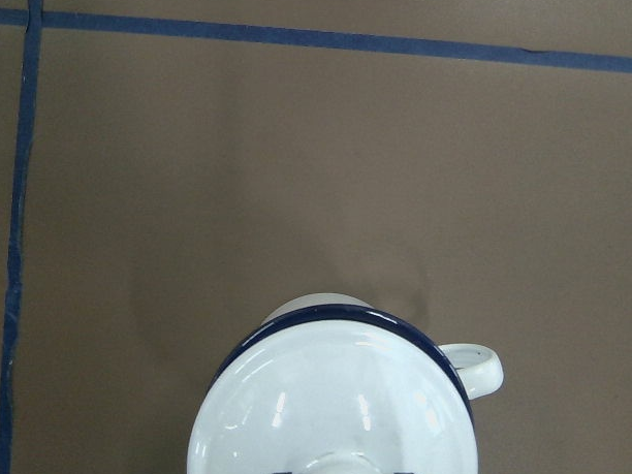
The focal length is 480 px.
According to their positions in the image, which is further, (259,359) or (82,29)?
(82,29)

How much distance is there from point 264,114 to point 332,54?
5.4 centimetres

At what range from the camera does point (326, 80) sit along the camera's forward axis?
0.951ft

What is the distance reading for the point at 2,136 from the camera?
0.286 metres

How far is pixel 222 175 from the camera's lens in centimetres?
28.9

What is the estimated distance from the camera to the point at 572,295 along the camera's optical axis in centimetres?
29.5

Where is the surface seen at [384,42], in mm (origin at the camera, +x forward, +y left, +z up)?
(291, -41, 117)

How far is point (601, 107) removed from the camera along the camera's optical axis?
29.4 centimetres

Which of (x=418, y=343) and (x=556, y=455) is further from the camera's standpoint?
(x=556, y=455)

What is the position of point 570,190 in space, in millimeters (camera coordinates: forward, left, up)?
(294, -155, 28)

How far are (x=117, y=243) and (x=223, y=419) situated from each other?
16.2cm

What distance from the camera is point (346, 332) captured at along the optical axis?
6.64 inches

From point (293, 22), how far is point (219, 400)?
22.4 centimetres

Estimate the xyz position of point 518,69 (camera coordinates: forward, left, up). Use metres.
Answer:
(0.292, -0.123, 0.101)

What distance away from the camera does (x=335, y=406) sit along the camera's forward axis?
0.163 metres

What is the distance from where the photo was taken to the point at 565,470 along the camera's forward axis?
11.61 inches

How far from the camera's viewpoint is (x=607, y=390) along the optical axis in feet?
0.969

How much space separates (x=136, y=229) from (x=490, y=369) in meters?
0.211

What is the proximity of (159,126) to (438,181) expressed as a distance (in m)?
0.171

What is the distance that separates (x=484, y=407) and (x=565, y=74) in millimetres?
208

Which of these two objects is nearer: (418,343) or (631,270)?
(418,343)
